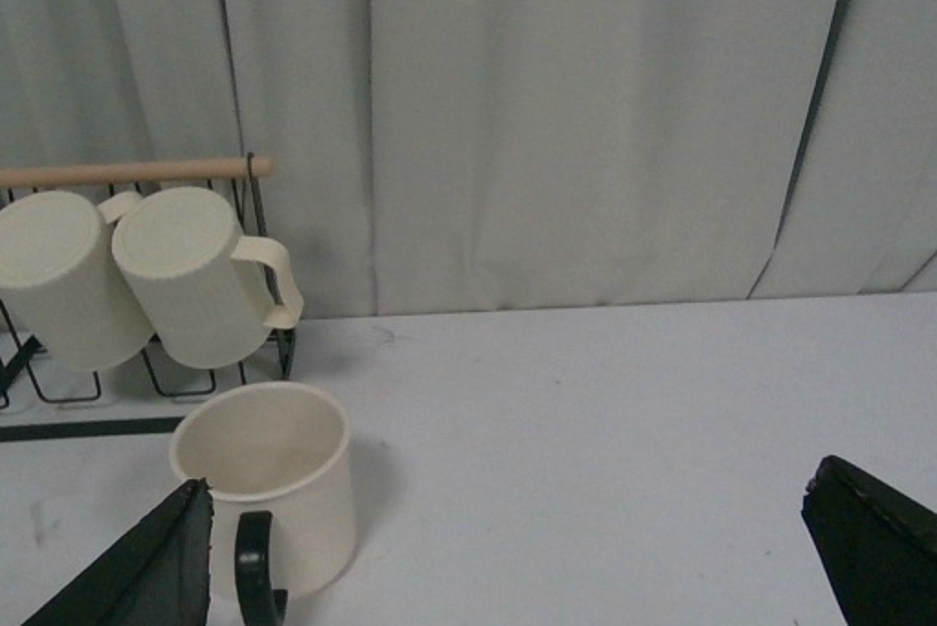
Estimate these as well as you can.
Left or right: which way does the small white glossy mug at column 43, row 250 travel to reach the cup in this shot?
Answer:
Right.
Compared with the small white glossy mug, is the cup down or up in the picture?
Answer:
Down.
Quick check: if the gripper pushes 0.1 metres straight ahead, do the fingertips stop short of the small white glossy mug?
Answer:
Yes.
